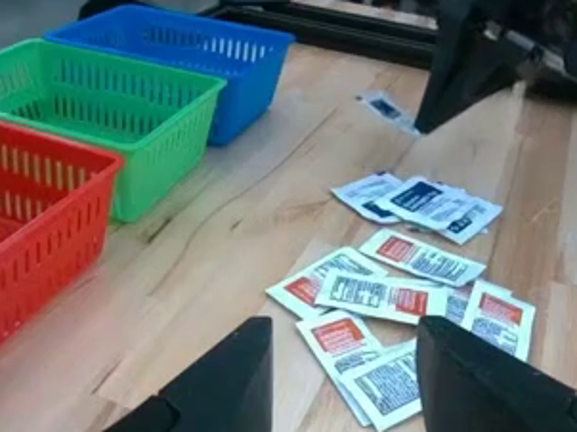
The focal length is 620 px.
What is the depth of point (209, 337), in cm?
28.5
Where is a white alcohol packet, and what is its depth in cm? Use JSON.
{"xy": [392, 247], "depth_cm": 35.2}
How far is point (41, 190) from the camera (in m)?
0.326
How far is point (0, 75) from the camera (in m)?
0.401
